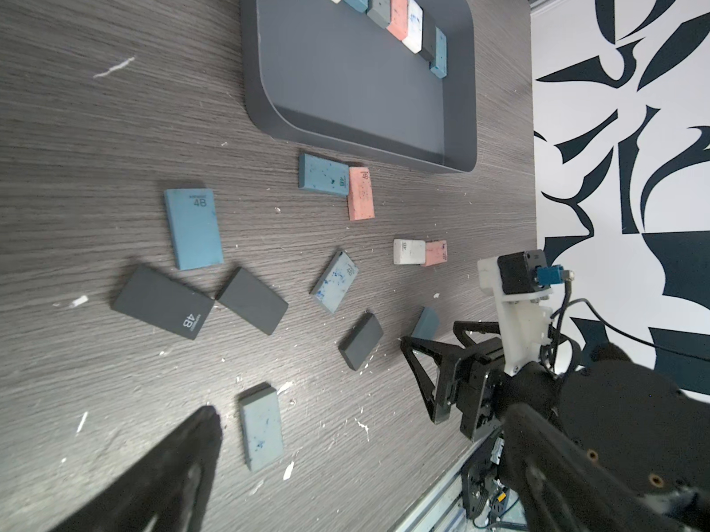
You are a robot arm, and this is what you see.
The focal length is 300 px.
Input: If this scene were split into depth-ordered layers for compositing, would the layer for the dark grey eraser at <162, 302> sit above the layer for the pink eraser at <360, 193>?
Output: yes
Input: Sweeping the pink eraser at <360, 193> away from the dark grey eraser at <162, 302> means moving it which way in the image, right or left?
Output: right
Input: If a plan requires the white eraser at <408, 251> to be left of the gripper in the camera view, is that requirement met?
Output: no
Input: If the light blue eraser at <193, 228> and the pink eraser at <360, 193> were packed in a box in reverse order from how the photo shows them, which side would the pink eraser at <360, 193> be on, left or right?
Output: left
Input: Would pulling the dark grey eraser at <162, 302> to the right bring it closer to the centre of the photo?
Output: yes
Input: If someone who confuses left with right were asked to point at the object on the left here, which would they point at, the light blue eraser at <193, 228> or the white eraser at <408, 251>?
Output: the white eraser
